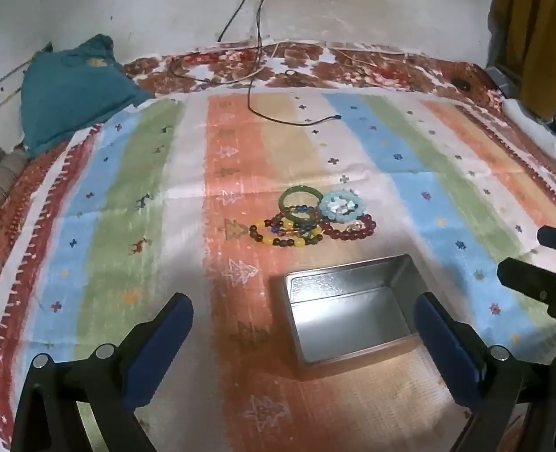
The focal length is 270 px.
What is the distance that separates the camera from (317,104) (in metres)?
0.644

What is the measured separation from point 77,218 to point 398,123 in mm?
733

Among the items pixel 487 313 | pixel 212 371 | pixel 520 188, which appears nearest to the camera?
pixel 212 371

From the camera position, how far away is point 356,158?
0.488m

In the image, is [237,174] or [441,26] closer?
[237,174]

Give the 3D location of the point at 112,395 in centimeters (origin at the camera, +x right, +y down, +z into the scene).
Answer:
(-4.7, 4.6, 5.3)

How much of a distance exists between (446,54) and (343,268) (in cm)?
130.8

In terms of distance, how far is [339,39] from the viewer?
888 millimetres

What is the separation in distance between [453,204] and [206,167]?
1.475ft

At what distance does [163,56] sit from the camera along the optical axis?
2.698 feet

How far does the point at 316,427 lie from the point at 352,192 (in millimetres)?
340

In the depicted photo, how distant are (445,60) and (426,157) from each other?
0.899 meters

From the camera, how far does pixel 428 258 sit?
0.337 metres

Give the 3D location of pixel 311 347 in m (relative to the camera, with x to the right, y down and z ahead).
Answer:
(0.033, 0.128, 0.264)

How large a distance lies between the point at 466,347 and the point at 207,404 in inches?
9.36

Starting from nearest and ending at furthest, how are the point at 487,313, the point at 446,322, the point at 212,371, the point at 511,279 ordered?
the point at 446,322, the point at 511,279, the point at 212,371, the point at 487,313

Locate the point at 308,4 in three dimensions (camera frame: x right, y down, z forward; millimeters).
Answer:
(91, -833, 768)

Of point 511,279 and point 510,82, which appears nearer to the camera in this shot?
point 511,279

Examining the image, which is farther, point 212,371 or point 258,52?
point 258,52

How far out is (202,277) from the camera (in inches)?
12.29

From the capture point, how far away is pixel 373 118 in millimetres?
614

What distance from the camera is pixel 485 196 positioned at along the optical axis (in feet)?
1.434

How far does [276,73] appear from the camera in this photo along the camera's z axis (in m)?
0.776
